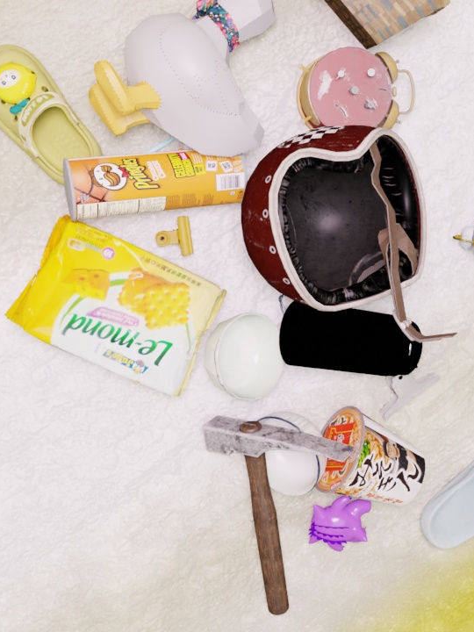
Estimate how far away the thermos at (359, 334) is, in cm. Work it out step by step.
Edge pixels: (279, 331), (422, 349)
True size parallel to the image plane ≈ 19.3 cm
Size in the image = sqrt((422 - 279)^2 + (349 - 331)^2) = 144 px
Focal length ≈ 810 px
Depth = focal length * true size / size in the image = 810 * 19.3 / 144 = 108.6 cm
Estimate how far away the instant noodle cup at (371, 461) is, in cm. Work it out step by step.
Edge pixels: (318, 475), (425, 475)
True size parallel to the image plane ≈ 14.7 cm
Size in the image = 425 - 318 = 107 px
Depth = focal length * true size / size in the image = 810 * 14.7 / 107 = 111.3 cm
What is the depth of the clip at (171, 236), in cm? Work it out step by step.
Edge pixels: (183, 215), (183, 256)
True size parallel to the image plane ≈ 5.3 cm
Size in the image = 256 - 215 = 41 px
Depth = focal length * true size / size in the image = 810 * 5.3 / 41 = 104.7 cm
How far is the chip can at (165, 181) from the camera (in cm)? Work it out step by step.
Edge pixels: (65, 191), (246, 176)
True size parallel to the image plane ≈ 22.6 cm
Size in the image = sqrt((246 - 65)^2 + (191 - 176)^2) = 182 px
Depth = focal length * true size / size in the image = 810 * 22.6 / 182 = 100.6 cm
